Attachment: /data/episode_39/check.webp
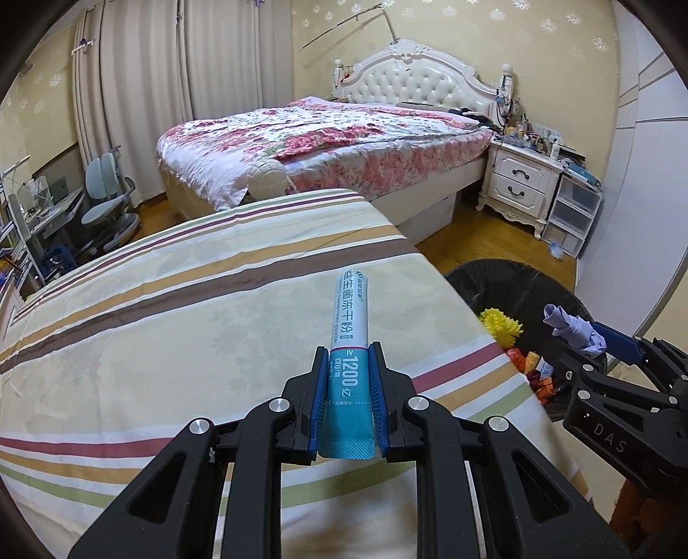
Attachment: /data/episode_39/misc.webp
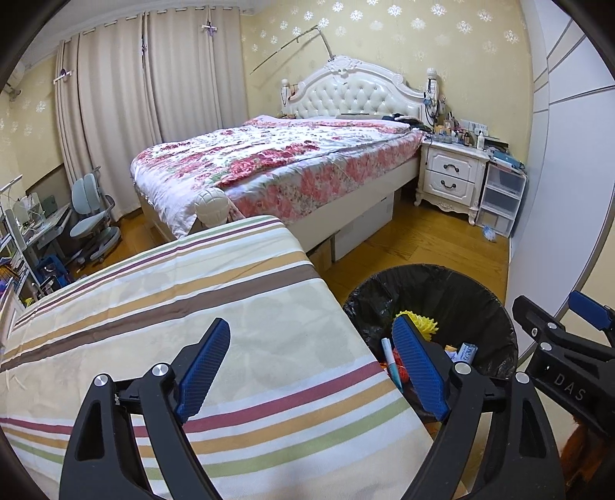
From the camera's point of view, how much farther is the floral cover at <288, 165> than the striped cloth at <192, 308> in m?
0.518 m
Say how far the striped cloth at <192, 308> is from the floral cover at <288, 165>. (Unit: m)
0.642 m
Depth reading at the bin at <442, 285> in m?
0.370 m
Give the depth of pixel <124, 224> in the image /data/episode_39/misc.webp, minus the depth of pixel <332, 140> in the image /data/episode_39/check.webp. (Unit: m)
1.419 m
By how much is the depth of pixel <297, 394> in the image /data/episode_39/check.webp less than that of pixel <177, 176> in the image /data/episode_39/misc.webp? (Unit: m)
0.673 m
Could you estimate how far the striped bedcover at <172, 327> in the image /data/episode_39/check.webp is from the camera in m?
0.190 m
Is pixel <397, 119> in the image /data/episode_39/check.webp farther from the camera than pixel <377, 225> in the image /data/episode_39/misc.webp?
no
